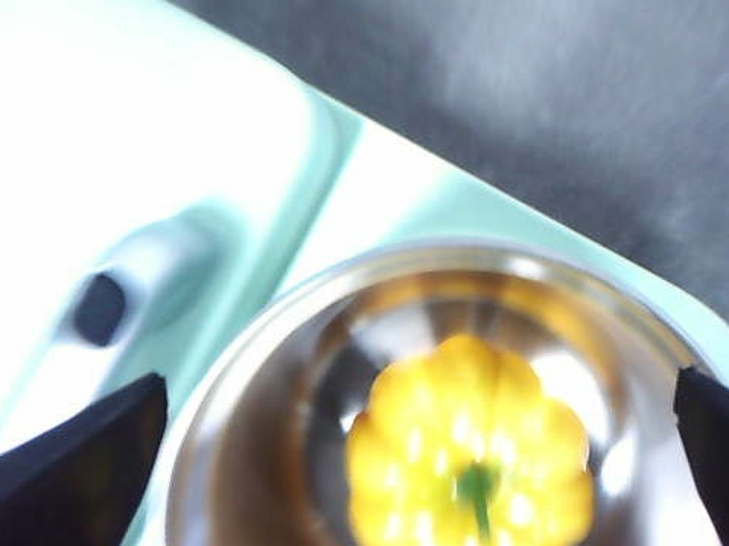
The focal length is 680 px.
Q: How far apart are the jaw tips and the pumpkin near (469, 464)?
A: 90 mm
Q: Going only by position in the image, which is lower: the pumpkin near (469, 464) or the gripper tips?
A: the pumpkin near (469, 464)
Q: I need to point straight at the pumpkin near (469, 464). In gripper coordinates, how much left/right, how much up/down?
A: 14 mm right / 66 mm down
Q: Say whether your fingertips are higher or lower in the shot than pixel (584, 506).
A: higher
